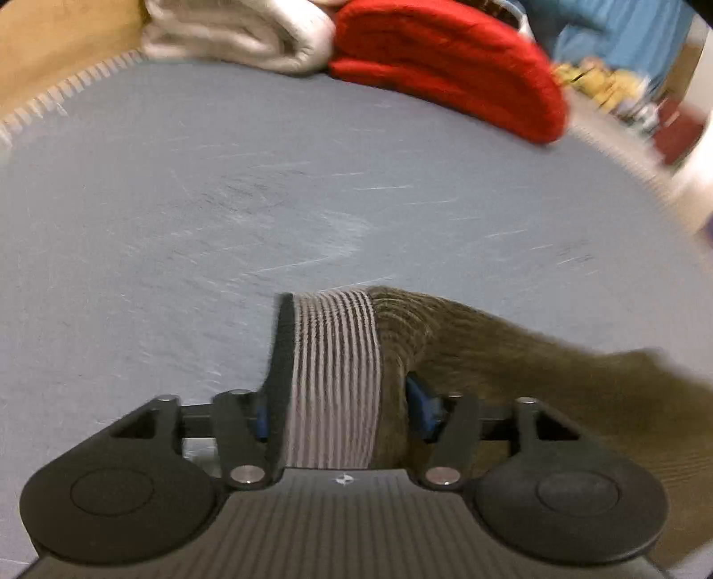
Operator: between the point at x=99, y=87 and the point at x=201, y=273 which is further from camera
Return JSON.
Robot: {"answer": "point at x=99, y=87"}
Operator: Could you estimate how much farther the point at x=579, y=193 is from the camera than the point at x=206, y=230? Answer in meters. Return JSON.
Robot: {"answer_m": 0.293}
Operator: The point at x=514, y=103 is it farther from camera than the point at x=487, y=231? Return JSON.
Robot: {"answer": true}
